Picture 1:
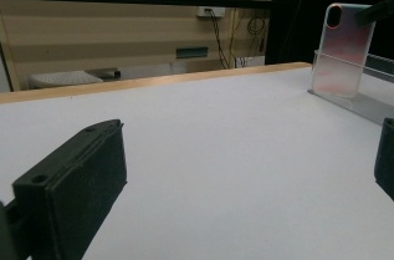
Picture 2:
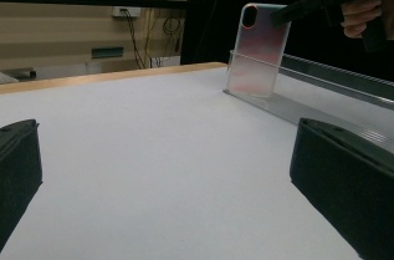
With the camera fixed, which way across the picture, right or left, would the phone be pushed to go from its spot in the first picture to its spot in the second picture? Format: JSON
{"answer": "left"}
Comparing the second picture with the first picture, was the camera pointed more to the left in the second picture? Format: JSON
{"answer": "no"}
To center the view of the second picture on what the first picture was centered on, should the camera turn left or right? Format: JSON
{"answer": "left"}
